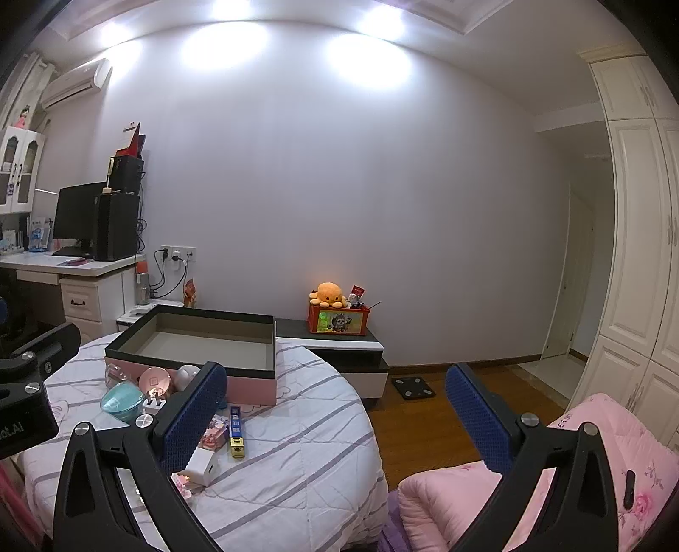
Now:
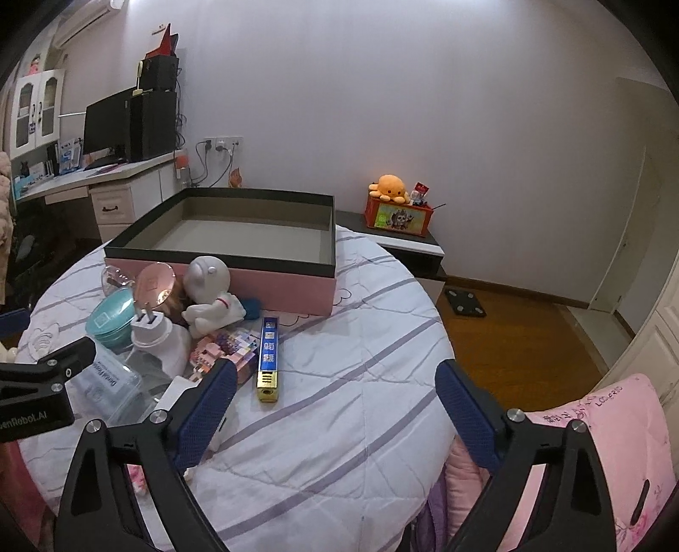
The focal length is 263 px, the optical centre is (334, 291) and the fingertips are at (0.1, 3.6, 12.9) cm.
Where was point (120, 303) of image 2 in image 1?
[126, 392]
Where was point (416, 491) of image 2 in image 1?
[345, 505]
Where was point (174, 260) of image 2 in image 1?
[163, 366]
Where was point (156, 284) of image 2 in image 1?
[156, 382]
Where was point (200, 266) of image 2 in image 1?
[187, 372]
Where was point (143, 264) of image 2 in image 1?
[138, 366]
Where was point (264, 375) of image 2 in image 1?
[234, 439]
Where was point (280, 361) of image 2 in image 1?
[244, 433]
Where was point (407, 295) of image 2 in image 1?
[333, 387]
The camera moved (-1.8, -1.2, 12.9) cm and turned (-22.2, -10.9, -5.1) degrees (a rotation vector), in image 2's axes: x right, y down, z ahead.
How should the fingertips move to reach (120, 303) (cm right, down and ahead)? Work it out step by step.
In image 1: (126, 392)
Lens distortion: too large to triangulate
Depth by eye ≈ 19.0 cm
Right of the camera ≈ -20.6 cm
Down from the camera ≈ 1.2 cm
From the fingertips = (right, down, depth) - fingertips = (-20.6, 1.2, 19.0) - (0.1, 3.6, 12.9) = (-20.7, -2.4, 6.1) cm
Would closing now pinch that exact spot? no
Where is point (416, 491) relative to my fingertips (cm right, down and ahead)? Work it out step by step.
In image 1: (345, 505)
Lens distortion: too large to triangulate
Depth by eye ≈ 13.9 cm
Right of the camera ≈ 5.7 cm
Down from the camera ≈ 14.2 cm
From the fingertips = (right, down, depth) - fingertips = (5.7, 14.2, 13.9) - (0.1, 3.6, 12.9) = (5.6, 10.6, 1.0) cm
Would closing now pinch that exact spot? no
